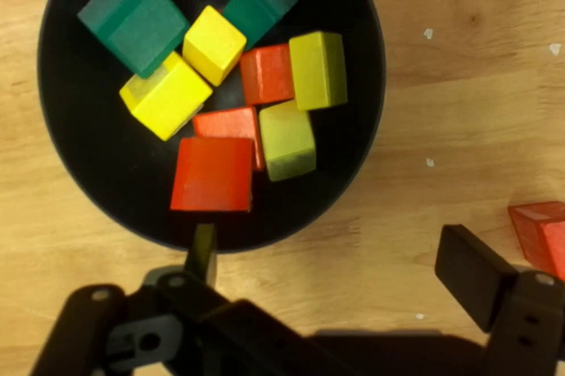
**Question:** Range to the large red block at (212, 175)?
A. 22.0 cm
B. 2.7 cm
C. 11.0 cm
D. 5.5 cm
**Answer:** A. 22.0 cm

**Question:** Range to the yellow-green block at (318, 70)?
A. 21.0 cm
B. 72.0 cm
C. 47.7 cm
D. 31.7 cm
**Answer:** A. 21.0 cm

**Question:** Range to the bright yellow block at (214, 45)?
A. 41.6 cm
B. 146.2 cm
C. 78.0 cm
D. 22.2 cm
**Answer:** D. 22.2 cm

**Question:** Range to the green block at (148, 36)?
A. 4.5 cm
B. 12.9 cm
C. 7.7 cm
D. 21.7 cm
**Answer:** D. 21.7 cm

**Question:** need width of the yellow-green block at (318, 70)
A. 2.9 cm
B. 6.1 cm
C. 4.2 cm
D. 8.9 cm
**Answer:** A. 2.9 cm

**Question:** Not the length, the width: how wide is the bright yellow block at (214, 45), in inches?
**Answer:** 1.2 in

